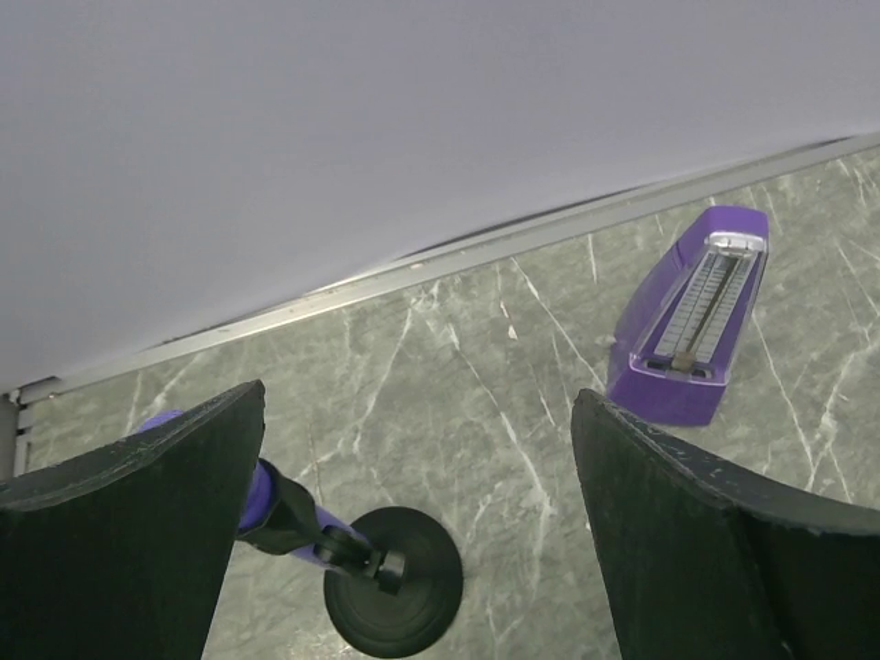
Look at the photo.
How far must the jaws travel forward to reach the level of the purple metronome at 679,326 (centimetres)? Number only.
18.5
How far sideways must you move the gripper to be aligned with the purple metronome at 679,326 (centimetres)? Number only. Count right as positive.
+18.8
